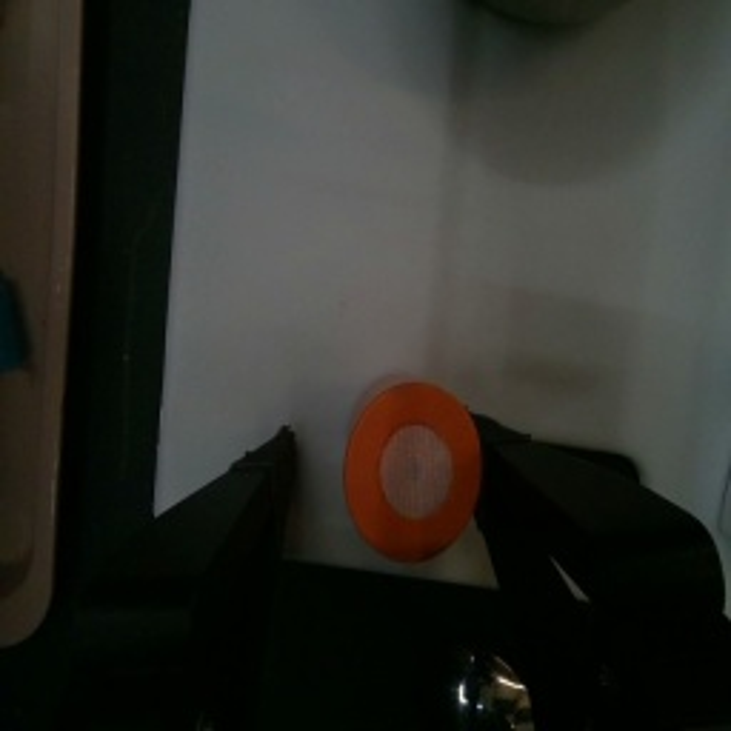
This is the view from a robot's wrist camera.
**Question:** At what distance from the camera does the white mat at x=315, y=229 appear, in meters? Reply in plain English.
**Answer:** Relative to the camera, the white mat at x=315, y=229 sits at a depth of 0.162 meters.

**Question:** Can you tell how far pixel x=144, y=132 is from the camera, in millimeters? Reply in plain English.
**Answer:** Pixel x=144, y=132 appears at a camera distance of 159 millimeters.

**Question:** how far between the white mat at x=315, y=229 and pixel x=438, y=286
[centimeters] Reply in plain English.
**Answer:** The direct distance between the white mat at x=315, y=229 and pixel x=438, y=286 works out to 4.7 centimeters.

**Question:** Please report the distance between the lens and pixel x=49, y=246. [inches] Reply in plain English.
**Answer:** Pixel x=49, y=246 has a depth from the camera of 6.2 inches.

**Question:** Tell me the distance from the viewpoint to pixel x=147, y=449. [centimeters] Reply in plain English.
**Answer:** Along the camera's viewing axis, pixel x=147, y=449 is 16.8 centimeters out.

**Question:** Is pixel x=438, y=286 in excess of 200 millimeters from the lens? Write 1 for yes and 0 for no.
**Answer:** 0

